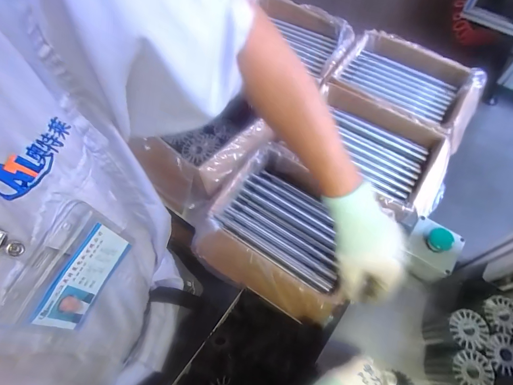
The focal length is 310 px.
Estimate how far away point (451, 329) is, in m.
0.428
